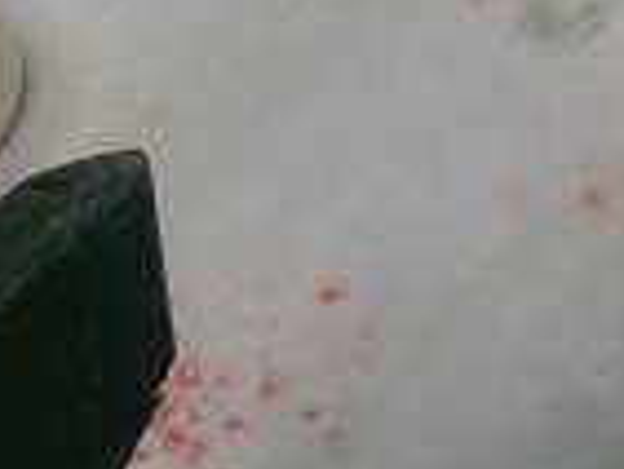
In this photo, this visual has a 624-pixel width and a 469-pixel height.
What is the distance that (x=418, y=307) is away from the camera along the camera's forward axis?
0.497 feet

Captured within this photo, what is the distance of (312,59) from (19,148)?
67 mm

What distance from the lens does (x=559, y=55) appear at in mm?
167

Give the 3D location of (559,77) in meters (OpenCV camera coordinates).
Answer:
(0.043, -0.027, 0.164)

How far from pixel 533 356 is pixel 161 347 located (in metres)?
0.057

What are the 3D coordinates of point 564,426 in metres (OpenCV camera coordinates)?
(0.035, 0.027, 0.130)

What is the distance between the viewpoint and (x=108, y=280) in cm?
9.6

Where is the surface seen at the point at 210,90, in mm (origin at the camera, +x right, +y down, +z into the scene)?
(-19, -29, 200)

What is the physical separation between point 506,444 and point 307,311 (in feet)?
0.140

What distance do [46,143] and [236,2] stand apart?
0.050 m

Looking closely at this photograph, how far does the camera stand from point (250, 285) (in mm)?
168

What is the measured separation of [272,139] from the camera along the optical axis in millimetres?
185

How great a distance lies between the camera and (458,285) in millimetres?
150

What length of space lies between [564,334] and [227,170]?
0.248 ft

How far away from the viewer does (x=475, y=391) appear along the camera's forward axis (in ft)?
0.457

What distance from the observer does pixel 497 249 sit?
0.151 metres

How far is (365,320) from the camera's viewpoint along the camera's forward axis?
0.507ft
